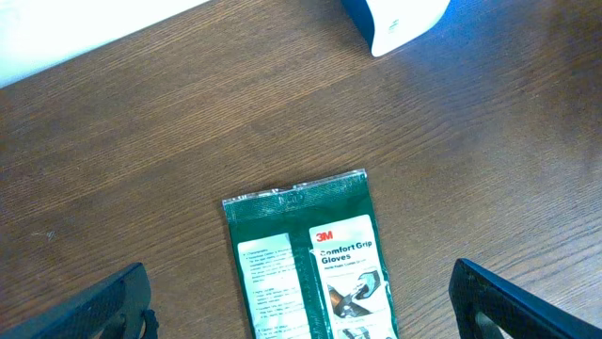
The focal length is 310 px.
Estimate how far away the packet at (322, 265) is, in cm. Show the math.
Real size: about 13.7 cm
Edges: (241, 283), (381, 253)
Apparent size = sqrt((381 - 241)^2 + (283 - 253)^2) = 143 px
Depth = focal length * real size / apparent size = 310 * 13.7 / 143 = 29.7 cm
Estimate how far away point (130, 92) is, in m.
0.327
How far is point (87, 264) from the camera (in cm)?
30.1
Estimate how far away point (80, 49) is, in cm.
33.1
